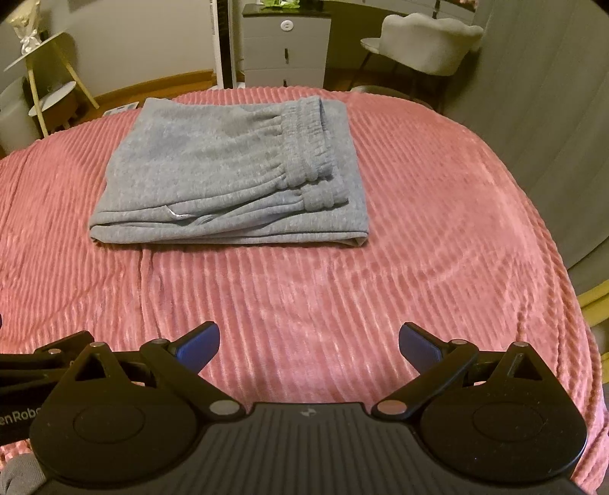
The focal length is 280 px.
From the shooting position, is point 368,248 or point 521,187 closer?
point 368,248

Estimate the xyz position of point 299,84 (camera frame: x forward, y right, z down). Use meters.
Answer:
(1.308, -0.056, -0.937)

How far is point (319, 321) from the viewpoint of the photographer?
28.0 centimetres

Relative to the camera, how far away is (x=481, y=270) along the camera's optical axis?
332 millimetres

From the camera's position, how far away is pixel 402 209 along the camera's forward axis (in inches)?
14.35

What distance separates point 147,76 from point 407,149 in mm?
1806

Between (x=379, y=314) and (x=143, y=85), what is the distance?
1.96 m

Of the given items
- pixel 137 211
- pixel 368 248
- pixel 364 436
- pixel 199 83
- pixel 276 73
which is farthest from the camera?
pixel 199 83

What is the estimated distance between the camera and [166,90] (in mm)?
1407

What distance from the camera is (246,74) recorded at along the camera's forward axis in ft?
3.95

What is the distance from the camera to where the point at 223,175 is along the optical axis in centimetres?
29.1

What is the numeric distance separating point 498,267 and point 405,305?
0.17 metres

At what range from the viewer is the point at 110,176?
26.8 centimetres

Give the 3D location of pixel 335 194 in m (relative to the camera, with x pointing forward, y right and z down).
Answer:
(0.298, 0.027, -0.070)

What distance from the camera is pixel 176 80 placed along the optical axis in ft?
4.56

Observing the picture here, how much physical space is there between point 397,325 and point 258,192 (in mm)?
201

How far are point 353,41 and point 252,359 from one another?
1509mm

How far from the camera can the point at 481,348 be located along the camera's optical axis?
0.896ft

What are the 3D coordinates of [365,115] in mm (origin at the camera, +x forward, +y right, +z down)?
(462, 101, -263)

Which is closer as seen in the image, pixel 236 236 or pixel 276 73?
pixel 236 236

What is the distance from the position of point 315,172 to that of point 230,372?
0.21 metres

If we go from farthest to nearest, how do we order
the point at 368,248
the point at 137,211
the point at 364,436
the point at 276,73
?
1. the point at 276,73
2. the point at 368,248
3. the point at 137,211
4. the point at 364,436
